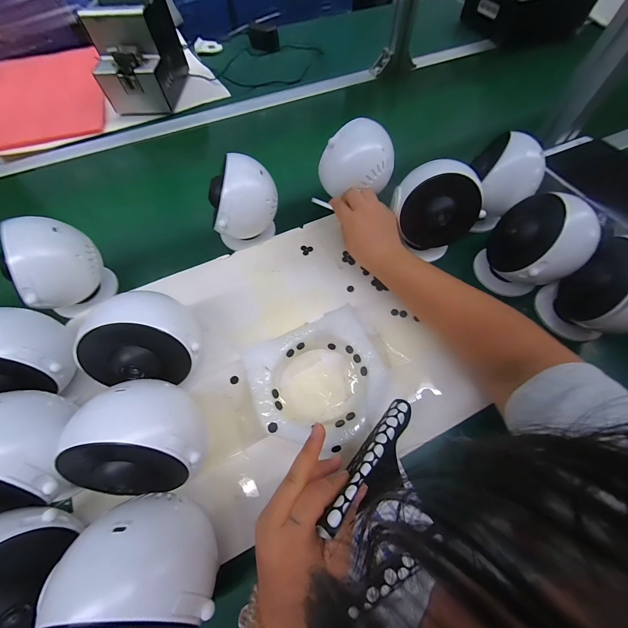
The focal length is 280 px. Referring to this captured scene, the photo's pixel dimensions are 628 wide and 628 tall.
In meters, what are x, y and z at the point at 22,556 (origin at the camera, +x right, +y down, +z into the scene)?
(-0.210, 0.175, 0.201)

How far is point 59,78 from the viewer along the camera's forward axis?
67.4cm

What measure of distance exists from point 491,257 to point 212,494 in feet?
1.437

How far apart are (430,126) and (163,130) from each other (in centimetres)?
113.1

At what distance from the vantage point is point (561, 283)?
366 millimetres

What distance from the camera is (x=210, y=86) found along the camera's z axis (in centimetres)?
65.8

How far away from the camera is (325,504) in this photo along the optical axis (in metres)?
0.195

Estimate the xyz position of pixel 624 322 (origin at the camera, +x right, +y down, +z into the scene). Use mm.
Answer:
(334, 9, 300)

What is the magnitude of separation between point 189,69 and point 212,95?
11.8 centimetres

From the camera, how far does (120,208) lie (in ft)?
3.444

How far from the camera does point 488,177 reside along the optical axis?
14.98 inches

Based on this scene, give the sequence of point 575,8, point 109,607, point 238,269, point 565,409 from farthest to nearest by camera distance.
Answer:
1. point 575,8
2. point 238,269
3. point 565,409
4. point 109,607

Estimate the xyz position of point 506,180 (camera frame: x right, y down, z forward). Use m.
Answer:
(0.258, -0.179, 0.373)

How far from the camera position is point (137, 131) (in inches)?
23.23

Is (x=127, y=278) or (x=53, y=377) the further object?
(x=127, y=278)

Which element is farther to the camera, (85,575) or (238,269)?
(238,269)

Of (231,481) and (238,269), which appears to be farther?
(238,269)

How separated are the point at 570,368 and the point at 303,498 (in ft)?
0.788

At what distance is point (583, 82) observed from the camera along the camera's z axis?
390 millimetres

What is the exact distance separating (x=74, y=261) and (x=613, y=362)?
76.5cm

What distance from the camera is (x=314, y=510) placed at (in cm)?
19.2

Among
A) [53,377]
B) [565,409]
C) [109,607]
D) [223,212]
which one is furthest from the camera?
[223,212]

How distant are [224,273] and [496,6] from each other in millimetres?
1030
